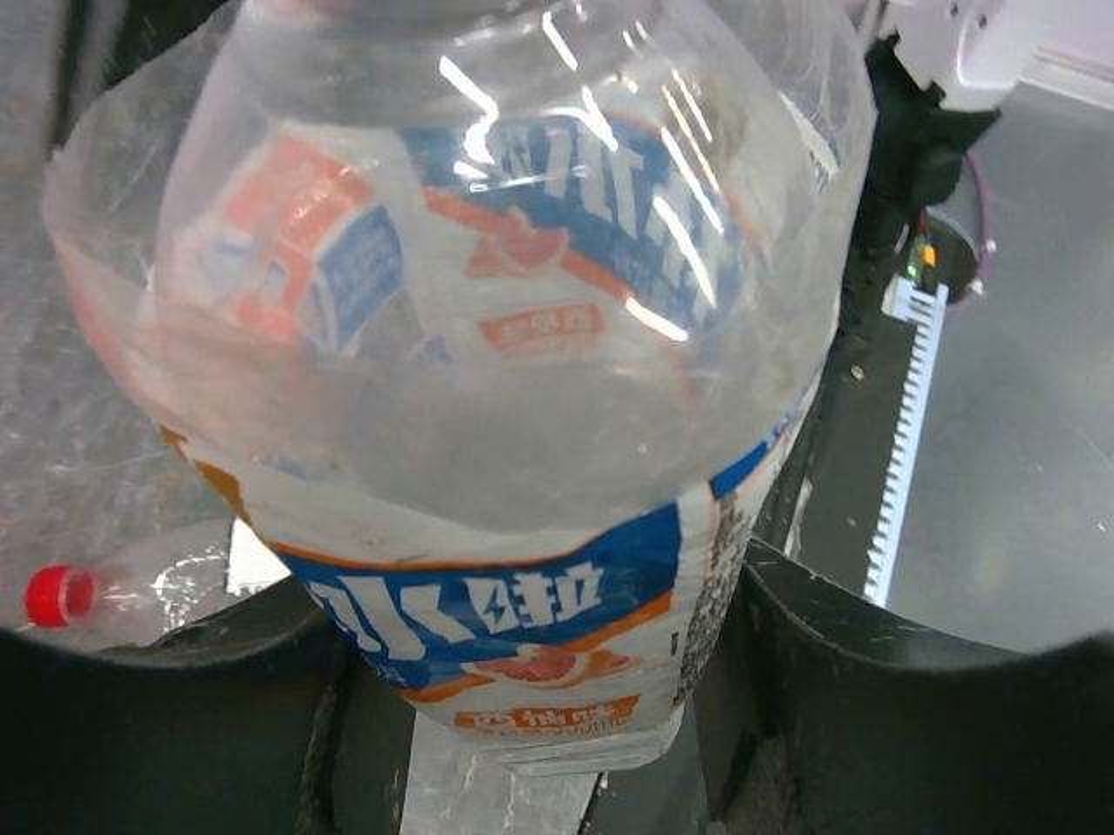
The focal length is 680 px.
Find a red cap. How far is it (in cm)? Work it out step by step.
Location: (60, 592)
Edge pixels: (60, 566), (60, 625)
Size in pixels = 625 - 566 = 59 px
Physical size ≈ 3.0 cm
Depth = focal length · physical size / size in pixels = 680 · 3.0 / 59 = 34.6 cm
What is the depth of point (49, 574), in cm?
35.0
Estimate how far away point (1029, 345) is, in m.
0.503
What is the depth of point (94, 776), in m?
0.044
